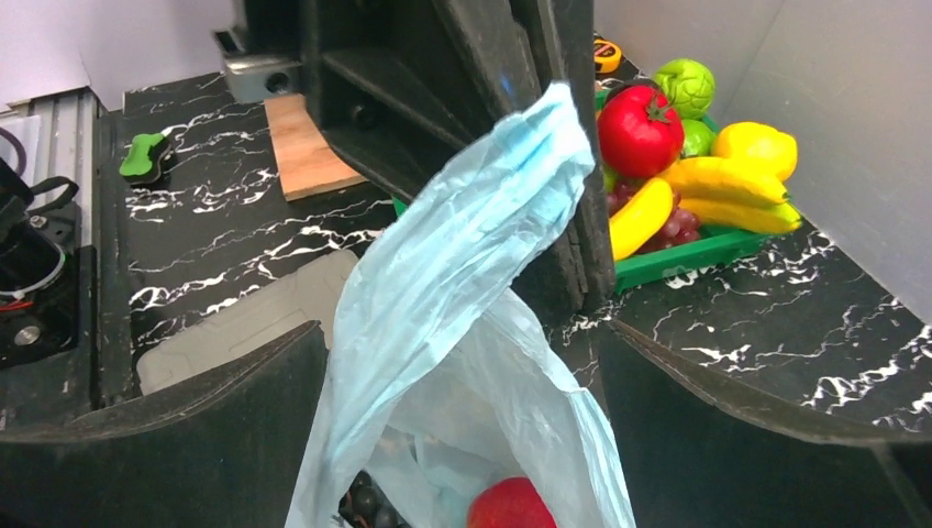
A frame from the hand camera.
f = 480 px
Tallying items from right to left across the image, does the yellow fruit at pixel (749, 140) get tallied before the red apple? yes
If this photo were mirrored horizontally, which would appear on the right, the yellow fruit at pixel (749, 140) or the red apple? the red apple
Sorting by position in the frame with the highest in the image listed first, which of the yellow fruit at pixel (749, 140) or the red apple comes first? the yellow fruit
